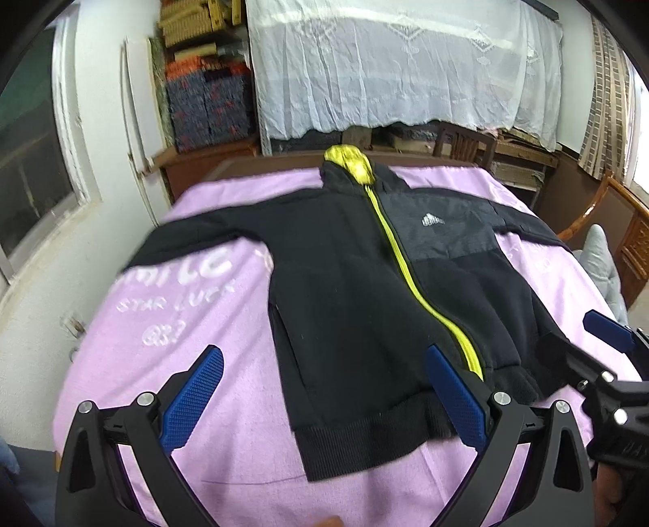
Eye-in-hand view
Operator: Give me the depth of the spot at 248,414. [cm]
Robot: 18.2 cm from the camera.
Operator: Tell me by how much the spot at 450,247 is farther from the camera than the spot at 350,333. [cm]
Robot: Close to 12.0 cm.
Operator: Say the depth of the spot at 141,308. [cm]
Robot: It's about 26.8 cm away.
